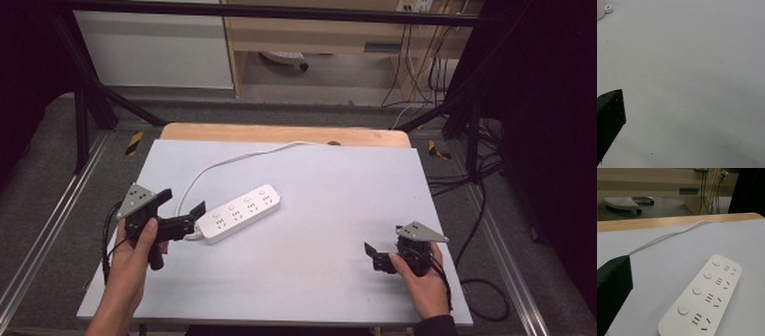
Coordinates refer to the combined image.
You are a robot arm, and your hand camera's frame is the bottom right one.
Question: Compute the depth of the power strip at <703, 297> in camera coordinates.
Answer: Around 23 centimetres

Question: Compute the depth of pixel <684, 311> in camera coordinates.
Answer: Around 21 centimetres

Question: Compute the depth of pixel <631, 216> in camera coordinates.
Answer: Around 168 centimetres

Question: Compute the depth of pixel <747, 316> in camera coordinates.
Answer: Around 25 centimetres

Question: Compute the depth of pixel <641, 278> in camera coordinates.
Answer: Around 28 centimetres

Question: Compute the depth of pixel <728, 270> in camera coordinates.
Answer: Around 29 centimetres

